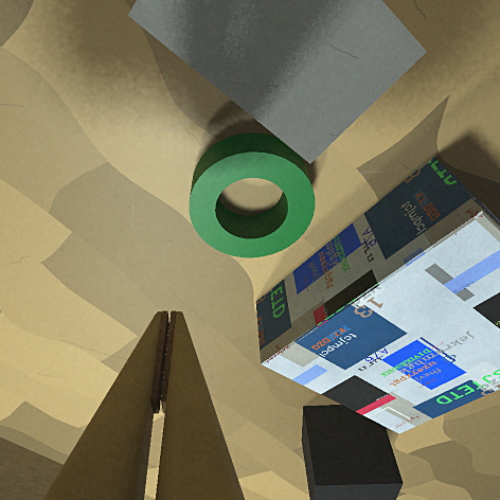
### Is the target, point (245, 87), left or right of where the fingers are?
Right.

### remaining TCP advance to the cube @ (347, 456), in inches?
~1.8 in.

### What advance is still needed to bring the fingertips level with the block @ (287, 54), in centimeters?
~3.0 cm.

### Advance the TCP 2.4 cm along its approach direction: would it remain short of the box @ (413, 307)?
Yep.

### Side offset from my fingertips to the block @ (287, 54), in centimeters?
3.3 cm right.

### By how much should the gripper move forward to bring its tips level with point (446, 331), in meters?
~0.037 m.

